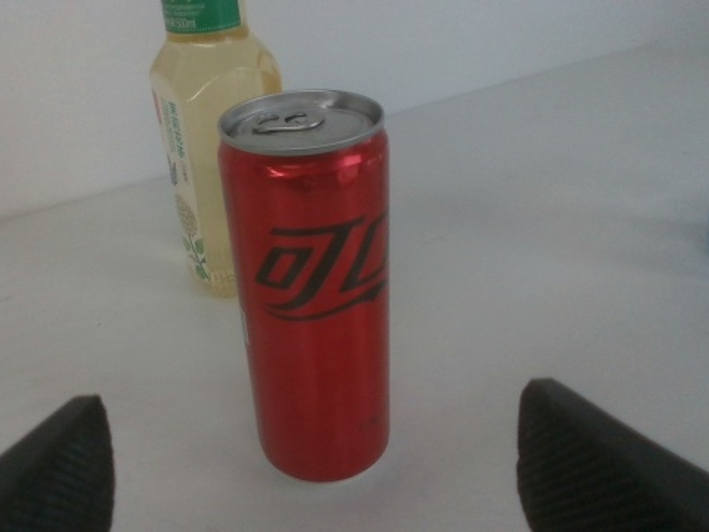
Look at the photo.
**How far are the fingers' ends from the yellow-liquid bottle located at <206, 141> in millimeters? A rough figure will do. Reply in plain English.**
247 mm.

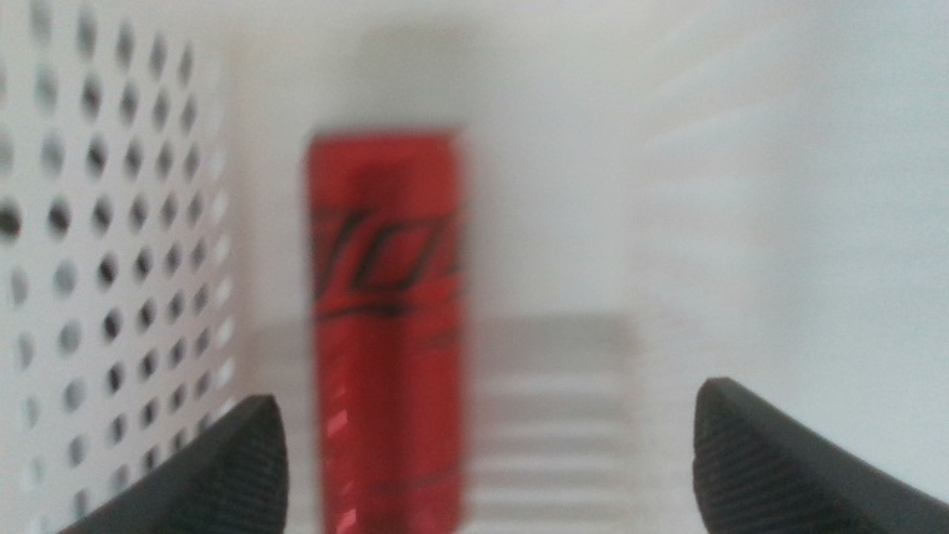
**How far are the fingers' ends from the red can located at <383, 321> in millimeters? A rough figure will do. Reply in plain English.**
84 mm.

